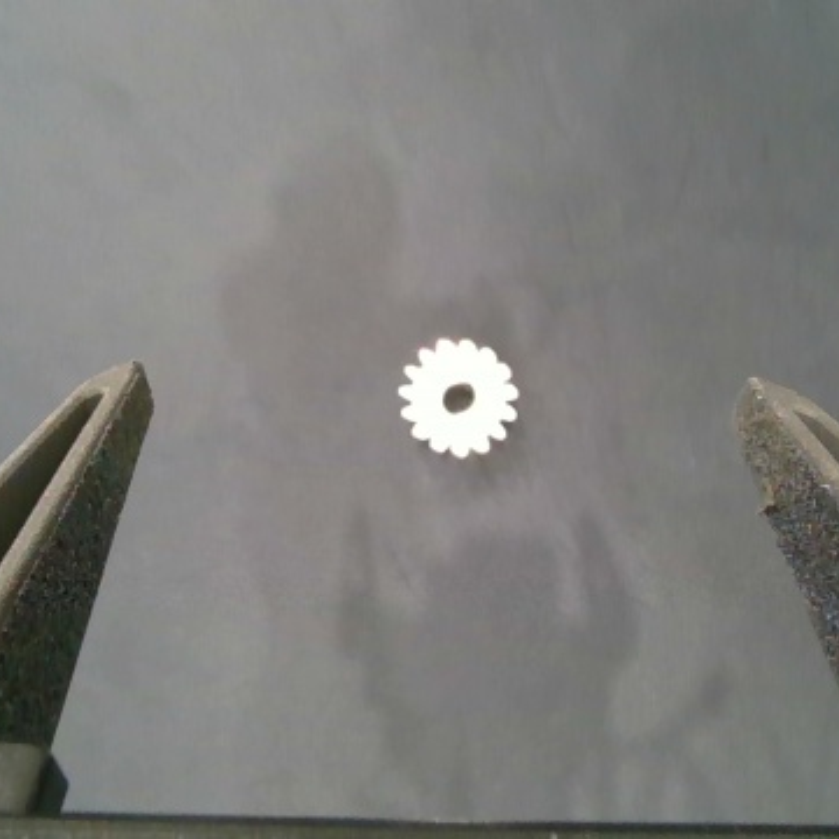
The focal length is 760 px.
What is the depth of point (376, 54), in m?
0.394
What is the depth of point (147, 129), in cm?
40.5
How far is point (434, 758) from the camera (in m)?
0.347
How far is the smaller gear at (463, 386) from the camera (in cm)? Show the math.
Real size ≈ 4.9 cm
Edge pixels: (433, 447), (483, 347)
Apparent size = √((483 - 433)² + (447 - 347)²) = 112 px
Depth = focal length · real size / apparent size = 760 · 4.9 / 112 = 33.3 cm
